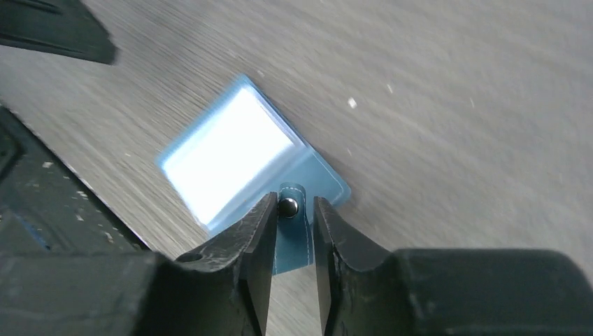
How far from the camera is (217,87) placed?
258 mm

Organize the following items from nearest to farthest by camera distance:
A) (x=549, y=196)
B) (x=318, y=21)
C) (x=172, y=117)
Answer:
(x=549, y=196), (x=318, y=21), (x=172, y=117)

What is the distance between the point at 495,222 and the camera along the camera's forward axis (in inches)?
7.54

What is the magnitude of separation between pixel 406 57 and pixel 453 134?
0.218 feet

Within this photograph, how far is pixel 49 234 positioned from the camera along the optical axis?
0.277 m

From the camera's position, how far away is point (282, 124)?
8.46 inches

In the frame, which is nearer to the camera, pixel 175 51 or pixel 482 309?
pixel 482 309

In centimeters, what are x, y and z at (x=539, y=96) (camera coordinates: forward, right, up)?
(19.6, 15.8, 4.8)

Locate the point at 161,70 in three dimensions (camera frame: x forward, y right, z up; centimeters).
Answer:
(27.6, -12.6, 9.1)

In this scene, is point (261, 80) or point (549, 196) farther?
point (261, 80)

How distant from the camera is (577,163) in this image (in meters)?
0.186

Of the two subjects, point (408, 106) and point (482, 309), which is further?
point (408, 106)

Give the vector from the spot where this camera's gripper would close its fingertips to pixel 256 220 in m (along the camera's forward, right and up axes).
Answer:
(-0.041, -0.012, -0.001)

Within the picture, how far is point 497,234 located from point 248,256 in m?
0.179

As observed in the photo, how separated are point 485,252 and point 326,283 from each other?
0.063 meters

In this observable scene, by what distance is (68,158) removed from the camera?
0.945 ft

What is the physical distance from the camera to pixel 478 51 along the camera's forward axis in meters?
0.210

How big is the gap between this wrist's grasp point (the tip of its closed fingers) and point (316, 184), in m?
0.063

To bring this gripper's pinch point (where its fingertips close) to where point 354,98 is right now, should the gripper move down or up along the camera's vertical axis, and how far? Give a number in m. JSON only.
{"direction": "up", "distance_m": 0.070}

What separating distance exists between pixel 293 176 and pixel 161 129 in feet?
0.445

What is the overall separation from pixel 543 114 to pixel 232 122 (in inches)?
8.27

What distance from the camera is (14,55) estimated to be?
1.082ft

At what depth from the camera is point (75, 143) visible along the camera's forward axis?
11.37 inches

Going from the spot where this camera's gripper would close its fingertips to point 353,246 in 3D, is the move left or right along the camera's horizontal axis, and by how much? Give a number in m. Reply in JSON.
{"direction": "right", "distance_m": 0.019}

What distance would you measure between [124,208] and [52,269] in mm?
263

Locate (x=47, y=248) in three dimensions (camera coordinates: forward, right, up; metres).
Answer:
(0.274, -0.229, -0.072)

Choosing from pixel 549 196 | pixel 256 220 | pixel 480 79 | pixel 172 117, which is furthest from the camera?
pixel 172 117
